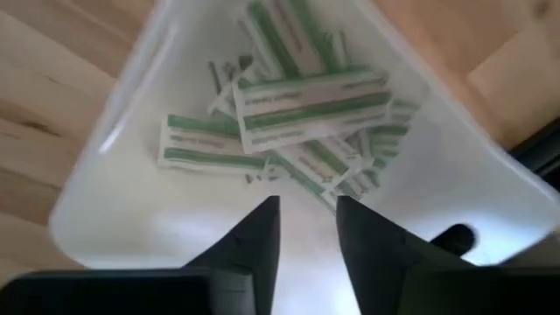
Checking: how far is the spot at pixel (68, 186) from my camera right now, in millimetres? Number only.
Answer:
184
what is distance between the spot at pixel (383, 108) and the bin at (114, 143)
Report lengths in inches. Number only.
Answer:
6.5
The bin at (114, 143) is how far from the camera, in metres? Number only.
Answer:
0.170
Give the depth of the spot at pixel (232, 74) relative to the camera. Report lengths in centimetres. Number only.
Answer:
15.1
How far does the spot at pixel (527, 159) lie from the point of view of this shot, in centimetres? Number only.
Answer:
21.4
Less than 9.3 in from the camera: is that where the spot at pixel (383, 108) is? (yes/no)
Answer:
yes
